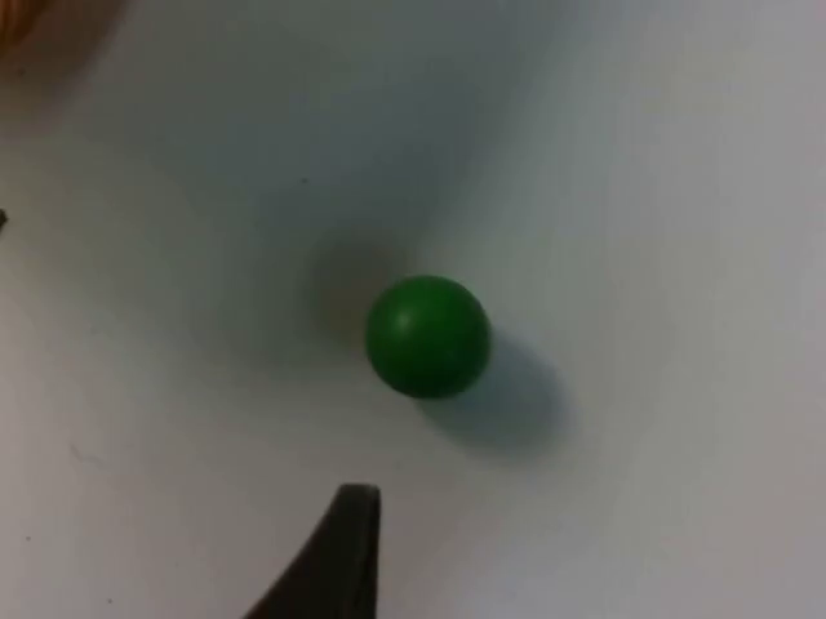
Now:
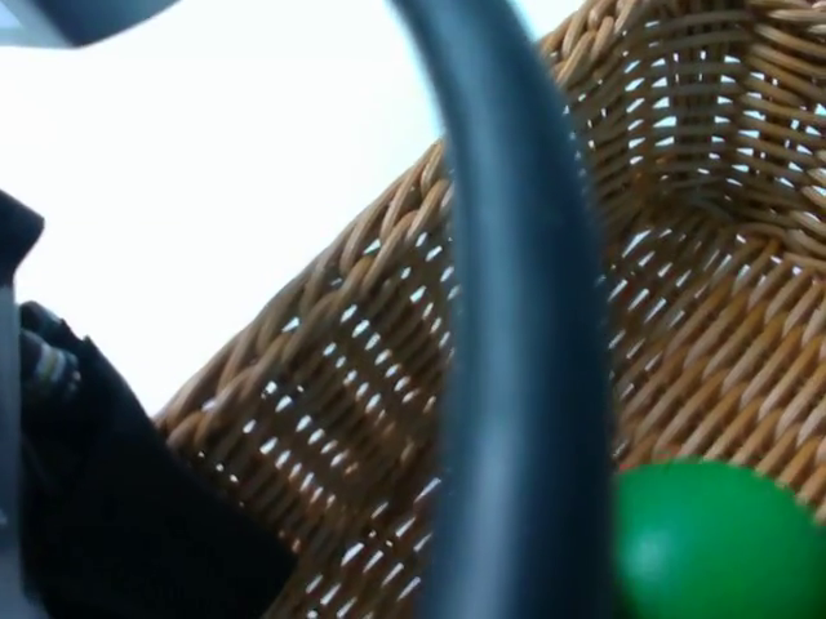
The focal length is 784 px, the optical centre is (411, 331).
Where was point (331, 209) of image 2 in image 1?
out of view
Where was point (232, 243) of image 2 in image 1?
out of view
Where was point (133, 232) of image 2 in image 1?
out of view
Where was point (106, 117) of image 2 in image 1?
out of view
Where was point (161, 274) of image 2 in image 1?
out of view
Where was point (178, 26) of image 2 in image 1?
out of view
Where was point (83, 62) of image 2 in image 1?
out of view
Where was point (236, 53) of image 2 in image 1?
out of view
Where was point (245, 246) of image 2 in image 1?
out of view
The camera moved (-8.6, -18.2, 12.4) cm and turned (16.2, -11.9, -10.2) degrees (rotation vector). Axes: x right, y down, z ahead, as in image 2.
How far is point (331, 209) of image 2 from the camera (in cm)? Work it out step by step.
Same point in image 1: out of view, so can't triangulate
Estimated depth ≈ 31.0 cm
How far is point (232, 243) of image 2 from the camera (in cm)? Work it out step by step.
Same point in image 1: out of view, so can't triangulate
Estimated depth ≈ 30.7 cm
